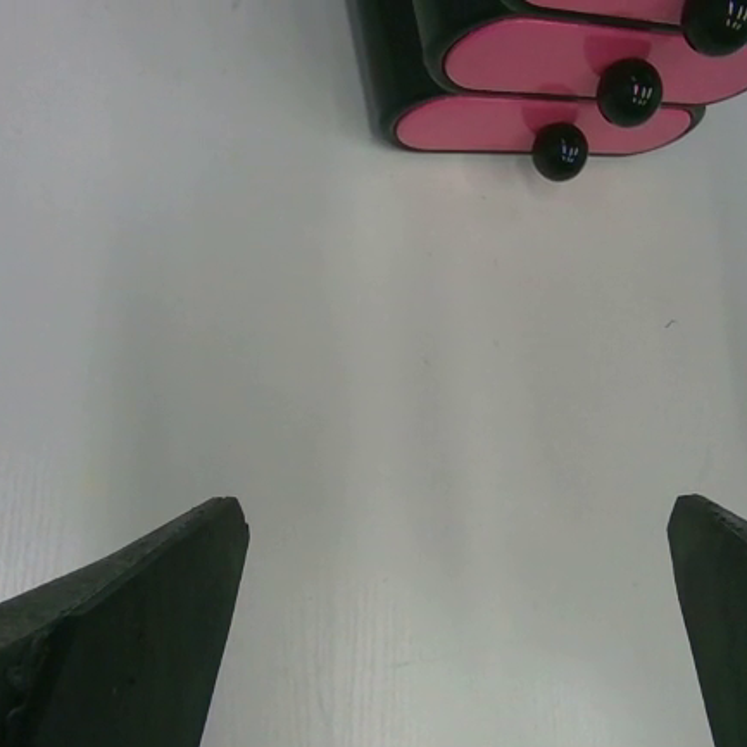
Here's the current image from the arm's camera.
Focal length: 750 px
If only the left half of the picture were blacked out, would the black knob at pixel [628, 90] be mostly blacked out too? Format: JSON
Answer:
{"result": "no"}
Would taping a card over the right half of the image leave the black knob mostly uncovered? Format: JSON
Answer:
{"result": "no"}
